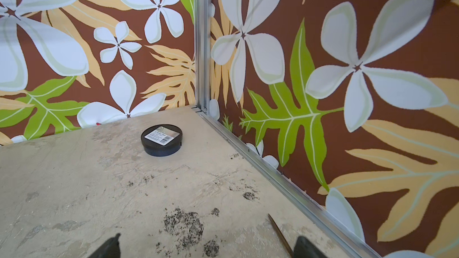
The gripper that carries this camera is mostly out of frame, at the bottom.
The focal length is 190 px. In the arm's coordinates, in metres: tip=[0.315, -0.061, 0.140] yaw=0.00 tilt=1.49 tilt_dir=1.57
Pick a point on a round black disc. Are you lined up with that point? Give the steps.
Round black disc: pixel (162, 140)
Going straight down, the gripper lands: below the picture
Offset right in the picture ≈ -0.087 m
Offset up in the picture ≈ 0.259 m
Picture right, in the arm's axes = (cos(yaw), sin(yaw)) = (cos(0.00), sin(0.00)) = (1.000, 0.000)
Picture up, in the arm's axes = (-sin(yaw), cos(yaw)) = (0.000, 1.000)
Move = offset right × picture right + offset up × picture up = -0.087 × (1.000, 0.000) + 0.259 × (0.000, 1.000) = (-0.087, 0.259) m
Target = tip + move = (0.315, -0.061) + (-0.087, 0.259) = (0.228, 0.198) m
Length of the move = √((-0.087)² + 0.259²) = 0.273 m
Lined up (within 0.02 m)? 0.273 ≥ 0.02, so no
